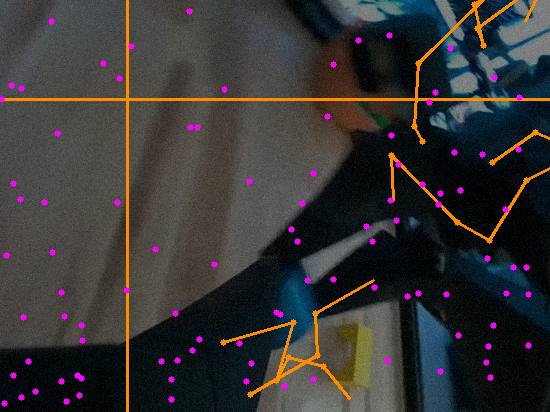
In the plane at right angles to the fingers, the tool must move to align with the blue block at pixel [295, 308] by 24 mm to the left and 38 mm down.
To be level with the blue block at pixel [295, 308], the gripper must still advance 34 mm.
